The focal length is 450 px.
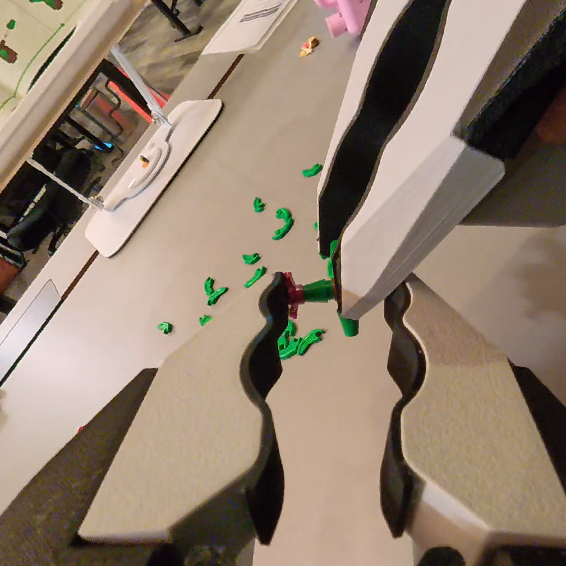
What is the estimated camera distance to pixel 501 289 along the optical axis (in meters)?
0.183

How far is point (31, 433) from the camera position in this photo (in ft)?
1.417

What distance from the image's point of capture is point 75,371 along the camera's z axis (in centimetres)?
44.0

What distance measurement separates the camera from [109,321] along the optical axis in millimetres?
448

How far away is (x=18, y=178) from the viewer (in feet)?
7.464

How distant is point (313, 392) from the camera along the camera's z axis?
0.225 meters

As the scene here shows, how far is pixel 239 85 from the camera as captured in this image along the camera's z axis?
54.9 centimetres

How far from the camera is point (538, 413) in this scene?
0.076 meters

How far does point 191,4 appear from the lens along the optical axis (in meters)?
5.007
